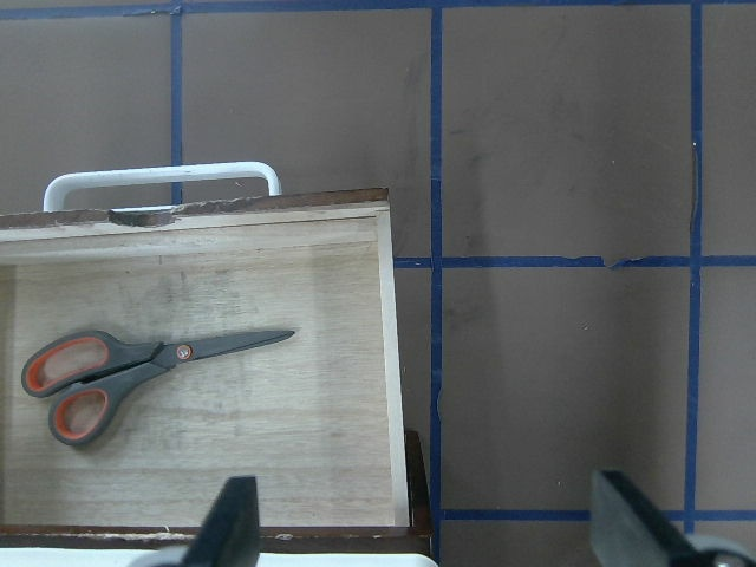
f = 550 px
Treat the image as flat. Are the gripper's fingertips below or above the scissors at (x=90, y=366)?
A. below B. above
A
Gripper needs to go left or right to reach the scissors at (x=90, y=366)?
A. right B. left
B
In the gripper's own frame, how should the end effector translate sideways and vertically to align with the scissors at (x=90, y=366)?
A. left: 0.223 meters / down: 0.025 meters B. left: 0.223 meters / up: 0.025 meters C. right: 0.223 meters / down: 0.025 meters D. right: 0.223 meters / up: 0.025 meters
A
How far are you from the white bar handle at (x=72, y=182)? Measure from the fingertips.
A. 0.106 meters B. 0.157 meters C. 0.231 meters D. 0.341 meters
D
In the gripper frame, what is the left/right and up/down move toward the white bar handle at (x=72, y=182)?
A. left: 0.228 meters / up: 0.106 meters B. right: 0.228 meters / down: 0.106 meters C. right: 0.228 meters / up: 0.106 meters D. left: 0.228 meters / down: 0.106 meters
A
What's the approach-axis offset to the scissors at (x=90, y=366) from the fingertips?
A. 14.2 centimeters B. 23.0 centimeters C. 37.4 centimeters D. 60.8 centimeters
B
